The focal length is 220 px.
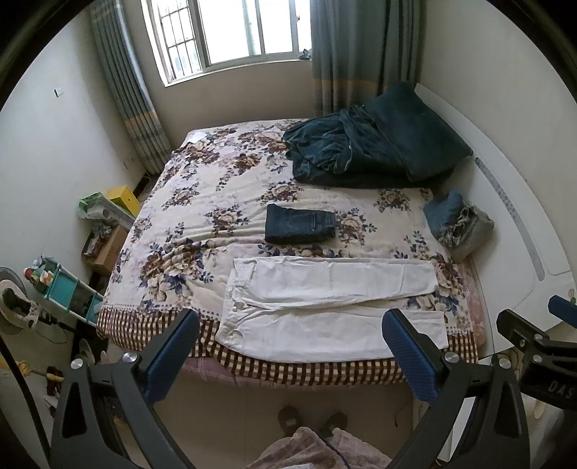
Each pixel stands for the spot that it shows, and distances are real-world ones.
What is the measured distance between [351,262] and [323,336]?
0.191 meters

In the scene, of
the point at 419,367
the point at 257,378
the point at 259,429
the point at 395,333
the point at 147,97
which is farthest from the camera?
the point at 147,97

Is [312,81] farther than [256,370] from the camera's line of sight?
Yes

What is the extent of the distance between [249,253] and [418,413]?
75.9cm

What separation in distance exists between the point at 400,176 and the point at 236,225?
543 millimetres

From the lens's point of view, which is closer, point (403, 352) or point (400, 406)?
point (403, 352)

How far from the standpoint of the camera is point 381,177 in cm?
65.0

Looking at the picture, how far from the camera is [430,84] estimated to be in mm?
602

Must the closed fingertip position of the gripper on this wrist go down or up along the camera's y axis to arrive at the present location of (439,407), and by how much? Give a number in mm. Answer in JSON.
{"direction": "down", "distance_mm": 22}

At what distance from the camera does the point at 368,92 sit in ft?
2.772

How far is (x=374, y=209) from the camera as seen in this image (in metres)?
0.619

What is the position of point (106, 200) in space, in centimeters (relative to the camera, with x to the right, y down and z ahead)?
(-80.5, -20.0, 73.8)

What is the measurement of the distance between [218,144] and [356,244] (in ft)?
2.372

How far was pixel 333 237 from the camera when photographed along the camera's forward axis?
0.574 m

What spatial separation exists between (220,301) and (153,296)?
0.657ft

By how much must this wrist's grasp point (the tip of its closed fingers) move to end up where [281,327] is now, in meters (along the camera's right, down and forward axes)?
(-0.011, 0.136, 0.318)

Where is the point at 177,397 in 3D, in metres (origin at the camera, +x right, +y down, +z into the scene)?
(-0.374, 0.521, 0.568)

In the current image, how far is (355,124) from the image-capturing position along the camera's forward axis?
681 mm

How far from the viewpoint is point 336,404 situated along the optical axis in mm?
556

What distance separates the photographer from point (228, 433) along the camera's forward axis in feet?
1.656

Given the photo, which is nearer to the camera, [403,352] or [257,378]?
[403,352]

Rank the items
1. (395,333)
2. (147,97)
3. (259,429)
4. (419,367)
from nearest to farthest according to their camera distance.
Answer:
1. (419,367)
2. (395,333)
3. (259,429)
4. (147,97)

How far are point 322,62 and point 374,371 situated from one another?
112.6 centimetres

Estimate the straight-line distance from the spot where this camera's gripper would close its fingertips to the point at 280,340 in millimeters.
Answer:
339

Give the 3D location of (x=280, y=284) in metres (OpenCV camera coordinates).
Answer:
(-0.015, 0.089, 0.503)

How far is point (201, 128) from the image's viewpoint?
3.595 feet

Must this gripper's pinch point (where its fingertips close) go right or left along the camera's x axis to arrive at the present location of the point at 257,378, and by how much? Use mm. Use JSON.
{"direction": "left", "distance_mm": 61}
